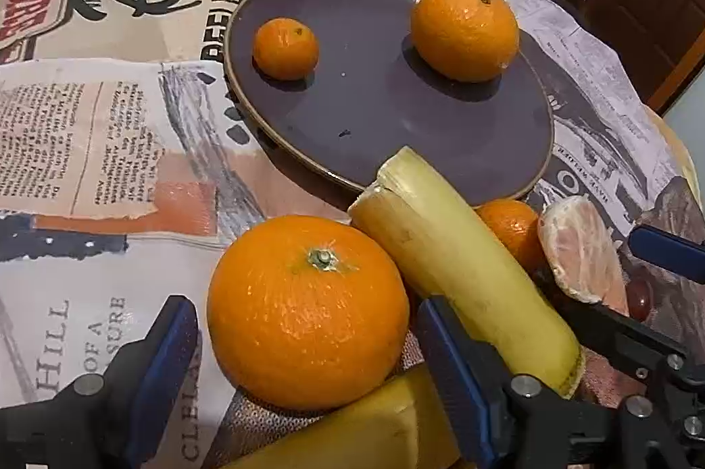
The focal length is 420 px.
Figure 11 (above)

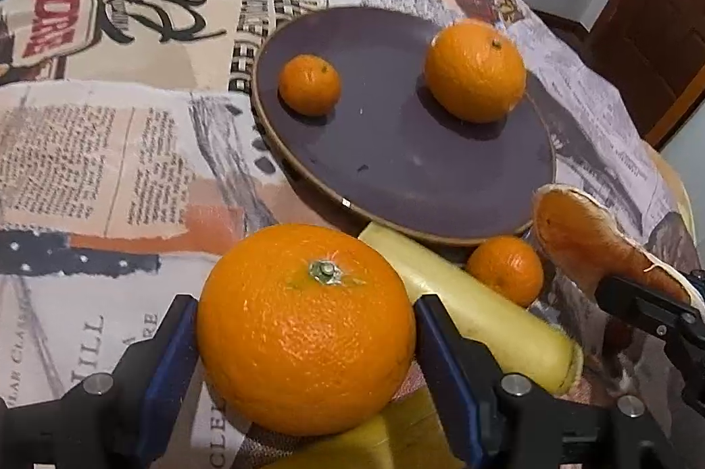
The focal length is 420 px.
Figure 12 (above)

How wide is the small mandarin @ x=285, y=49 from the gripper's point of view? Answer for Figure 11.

1.3 inches.

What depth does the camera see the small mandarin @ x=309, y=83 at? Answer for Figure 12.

8.2 inches.

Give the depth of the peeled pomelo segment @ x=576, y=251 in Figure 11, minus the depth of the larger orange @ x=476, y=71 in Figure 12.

-3.9 inches.

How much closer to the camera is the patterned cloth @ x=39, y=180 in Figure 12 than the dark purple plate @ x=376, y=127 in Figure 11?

1.6 inches.

